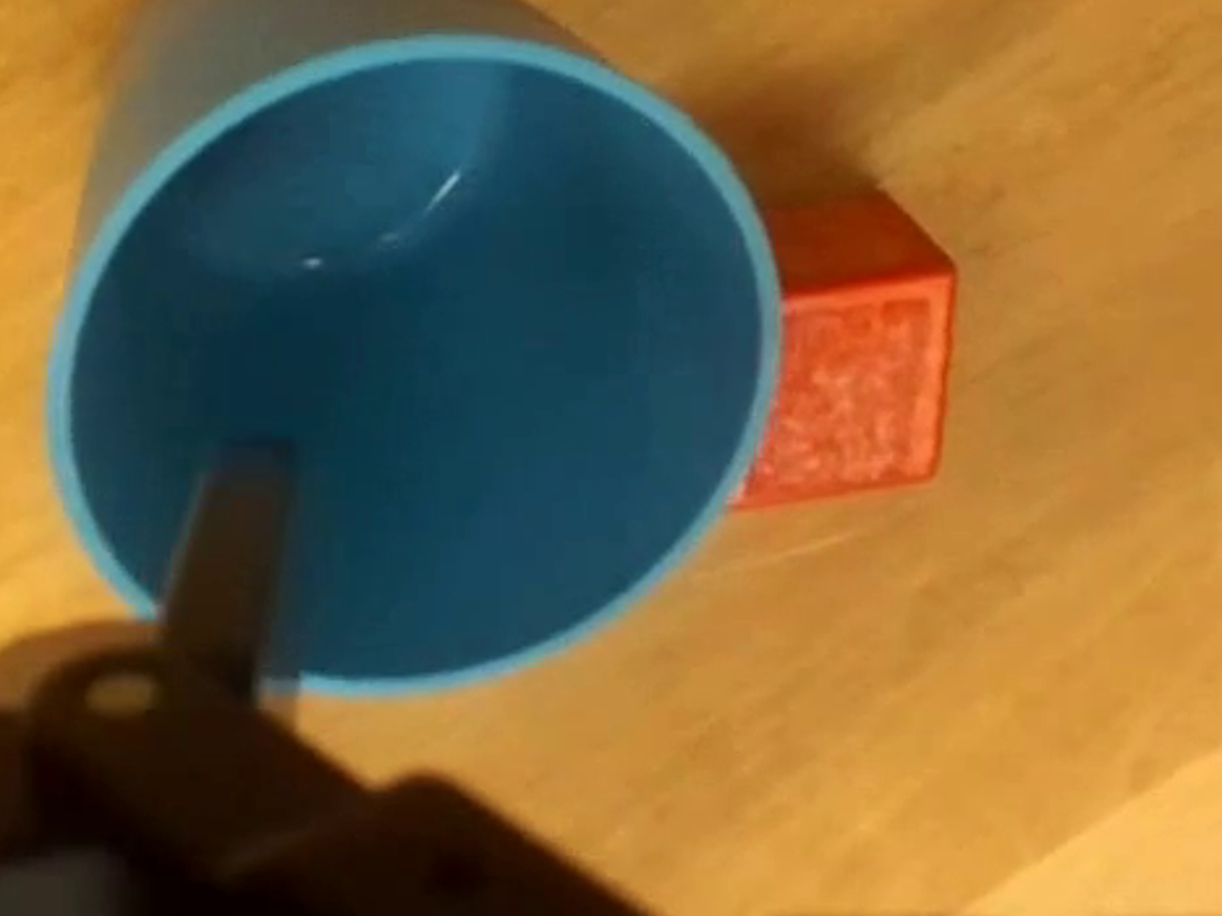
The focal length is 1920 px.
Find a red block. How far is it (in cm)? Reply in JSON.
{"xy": [864, 273], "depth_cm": 27.6}
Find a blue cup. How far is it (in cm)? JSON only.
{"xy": [422, 278], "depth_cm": 27.1}
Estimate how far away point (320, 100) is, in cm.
26.9
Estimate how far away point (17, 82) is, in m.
0.26
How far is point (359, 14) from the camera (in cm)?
19.6
